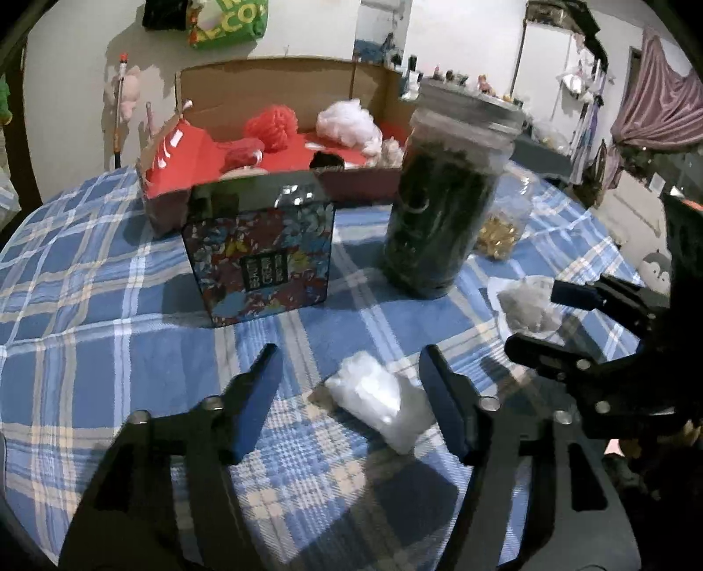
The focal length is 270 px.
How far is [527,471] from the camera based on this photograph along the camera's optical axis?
8.9 cm

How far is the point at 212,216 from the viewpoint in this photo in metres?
0.097

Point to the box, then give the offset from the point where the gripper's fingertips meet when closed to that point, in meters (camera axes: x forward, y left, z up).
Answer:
[273, 88], offset (0.205, 0.119, 0.335)

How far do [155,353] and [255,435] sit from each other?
81 millimetres

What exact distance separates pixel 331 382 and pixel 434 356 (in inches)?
1.75

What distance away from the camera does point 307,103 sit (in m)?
0.375

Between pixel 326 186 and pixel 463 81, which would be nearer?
pixel 326 186

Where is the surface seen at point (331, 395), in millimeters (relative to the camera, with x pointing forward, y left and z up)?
(119, 8, -54)

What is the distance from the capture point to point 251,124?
1.009 feet

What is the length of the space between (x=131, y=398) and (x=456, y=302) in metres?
0.204

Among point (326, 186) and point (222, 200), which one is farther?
point (326, 186)

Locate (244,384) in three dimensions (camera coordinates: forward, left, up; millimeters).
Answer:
(84, 36, -36)

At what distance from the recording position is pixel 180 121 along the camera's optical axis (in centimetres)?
28.2

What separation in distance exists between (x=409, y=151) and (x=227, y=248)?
103 mm

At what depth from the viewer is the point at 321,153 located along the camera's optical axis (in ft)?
0.801

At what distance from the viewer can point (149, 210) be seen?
16.1 centimetres

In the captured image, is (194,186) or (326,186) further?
(326,186)

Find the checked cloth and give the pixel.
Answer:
(88, 272)

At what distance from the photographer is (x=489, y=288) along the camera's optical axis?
189mm
